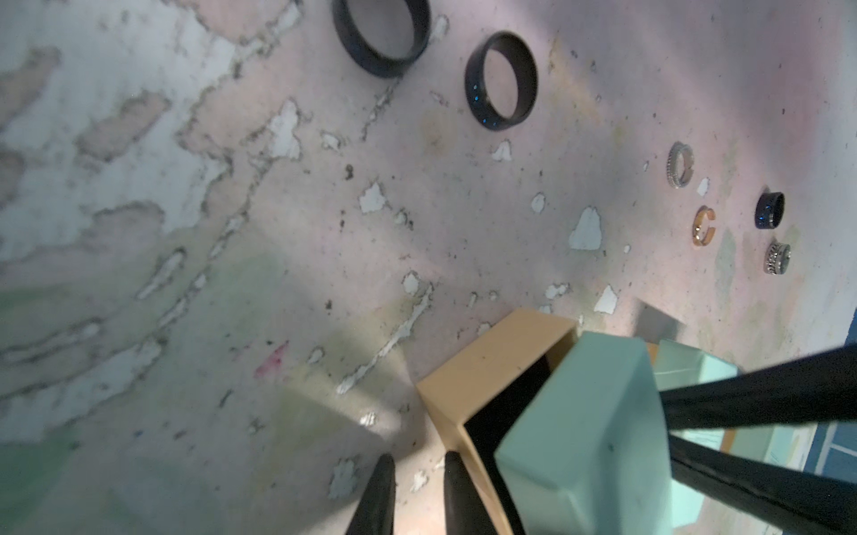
Query: Are my finger tips less than 6 cm off from the tan box at pixel 489,361?
Result: yes
